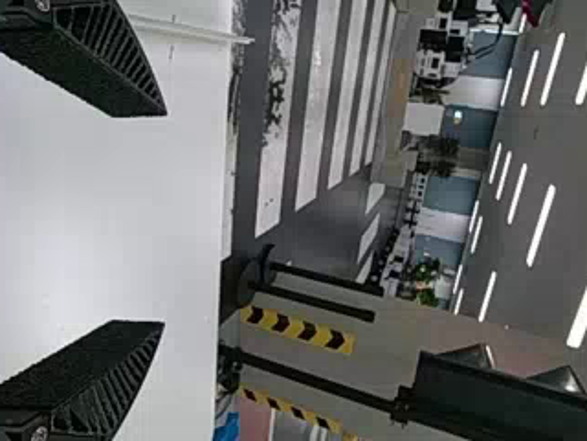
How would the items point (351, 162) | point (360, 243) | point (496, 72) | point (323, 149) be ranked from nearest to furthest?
point (323, 149)
point (351, 162)
point (360, 243)
point (496, 72)

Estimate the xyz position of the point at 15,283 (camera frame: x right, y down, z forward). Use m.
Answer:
(-0.253, 0.058, 0.368)

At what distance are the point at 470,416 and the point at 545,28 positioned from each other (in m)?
10.038

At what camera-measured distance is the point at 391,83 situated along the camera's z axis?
640.6 centimetres

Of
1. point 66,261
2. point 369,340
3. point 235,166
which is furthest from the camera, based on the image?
point 369,340

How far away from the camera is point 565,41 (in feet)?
21.886

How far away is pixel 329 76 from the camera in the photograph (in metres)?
3.460

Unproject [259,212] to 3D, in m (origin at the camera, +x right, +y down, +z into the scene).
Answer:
(-0.226, -0.056, 2.714)

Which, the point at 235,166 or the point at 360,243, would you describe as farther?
the point at 360,243

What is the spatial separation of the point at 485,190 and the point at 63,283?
44.376 ft

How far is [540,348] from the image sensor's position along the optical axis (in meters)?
2.638

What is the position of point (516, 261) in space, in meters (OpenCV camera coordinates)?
(3.891, 0.721, 6.779)

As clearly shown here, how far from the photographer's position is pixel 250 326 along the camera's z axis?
2.790 meters

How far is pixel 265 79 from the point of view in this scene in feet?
7.785

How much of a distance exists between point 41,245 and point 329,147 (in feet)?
12.112

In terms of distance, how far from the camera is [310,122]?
10.801ft

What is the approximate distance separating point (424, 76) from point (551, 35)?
2.659 metres

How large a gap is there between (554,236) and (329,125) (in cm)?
349.8

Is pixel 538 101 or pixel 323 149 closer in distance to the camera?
pixel 323 149

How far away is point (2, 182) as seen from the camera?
34.0 cm

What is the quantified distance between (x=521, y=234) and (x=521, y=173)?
1730mm

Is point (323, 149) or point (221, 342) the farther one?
point (323, 149)

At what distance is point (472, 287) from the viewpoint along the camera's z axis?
10346 millimetres
